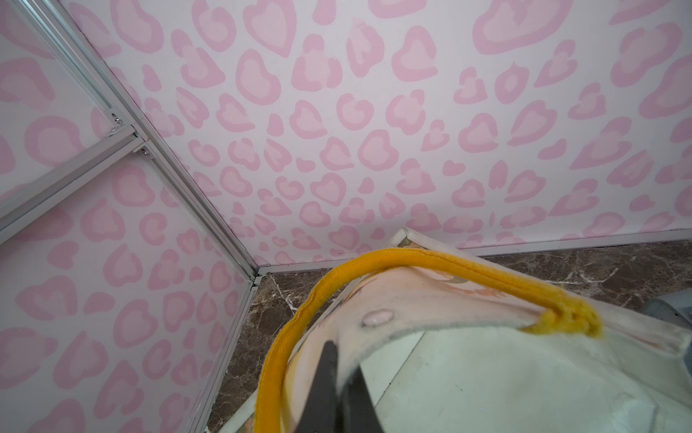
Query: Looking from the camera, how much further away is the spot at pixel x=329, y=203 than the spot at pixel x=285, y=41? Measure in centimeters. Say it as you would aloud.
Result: Seventeen centimetres
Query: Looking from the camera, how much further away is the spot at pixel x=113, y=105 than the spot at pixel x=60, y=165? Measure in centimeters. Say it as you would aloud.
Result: Six centimetres
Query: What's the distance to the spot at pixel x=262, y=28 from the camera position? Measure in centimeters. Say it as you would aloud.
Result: Thirty-three centimetres
